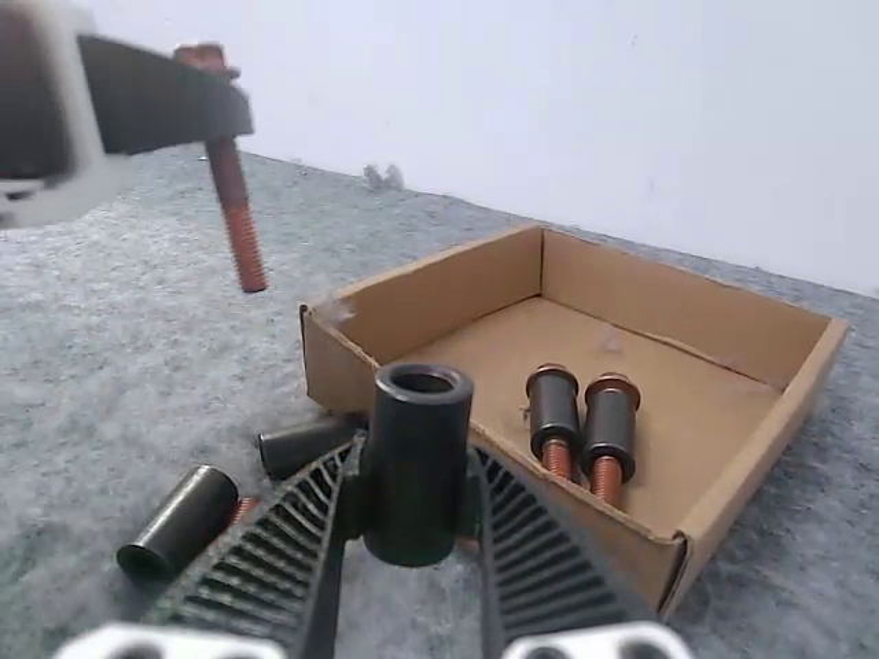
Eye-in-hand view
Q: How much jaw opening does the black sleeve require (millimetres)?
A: About 19 mm across.
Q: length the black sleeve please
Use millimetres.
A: It's about 36 mm long.
